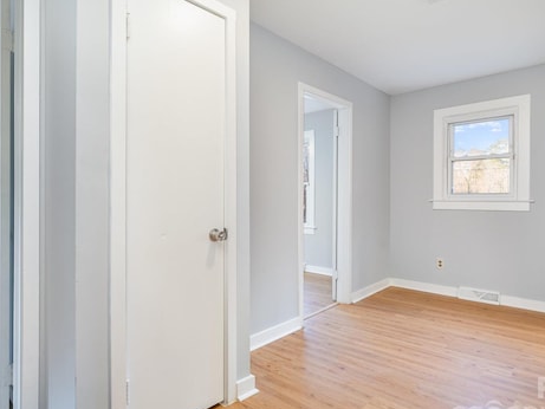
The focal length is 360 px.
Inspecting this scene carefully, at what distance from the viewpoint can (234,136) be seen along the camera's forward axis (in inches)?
80.4

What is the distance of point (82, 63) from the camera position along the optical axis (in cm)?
146

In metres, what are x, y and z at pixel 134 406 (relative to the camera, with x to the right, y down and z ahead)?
(-0.62, 0.90, 1.66)

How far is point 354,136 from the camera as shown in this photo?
3989 millimetres

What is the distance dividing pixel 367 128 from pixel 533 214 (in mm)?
1962

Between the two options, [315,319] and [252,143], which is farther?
[315,319]

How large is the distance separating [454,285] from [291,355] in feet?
8.25

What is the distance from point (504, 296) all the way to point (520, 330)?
77 cm

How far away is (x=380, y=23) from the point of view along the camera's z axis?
2.74 metres

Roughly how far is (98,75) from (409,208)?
13.1 feet

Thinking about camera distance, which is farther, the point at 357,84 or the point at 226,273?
the point at 357,84

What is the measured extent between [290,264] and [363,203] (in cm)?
147

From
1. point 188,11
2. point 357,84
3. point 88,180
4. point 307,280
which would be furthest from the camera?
point 307,280

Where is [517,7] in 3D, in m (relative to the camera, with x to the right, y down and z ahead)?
(1.75, -1.41, 2.48)

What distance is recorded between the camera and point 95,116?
1.50m

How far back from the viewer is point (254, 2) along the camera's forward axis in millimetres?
2497

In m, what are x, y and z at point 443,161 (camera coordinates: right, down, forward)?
(2.08, -0.52, 4.28)

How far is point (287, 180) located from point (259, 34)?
1199mm

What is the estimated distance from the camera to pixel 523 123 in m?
3.68

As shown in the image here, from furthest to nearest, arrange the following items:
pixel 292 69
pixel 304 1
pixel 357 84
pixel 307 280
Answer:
1. pixel 307 280
2. pixel 357 84
3. pixel 292 69
4. pixel 304 1

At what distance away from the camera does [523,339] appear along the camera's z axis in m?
2.95

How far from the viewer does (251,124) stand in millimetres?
2762

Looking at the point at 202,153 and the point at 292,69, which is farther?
the point at 292,69
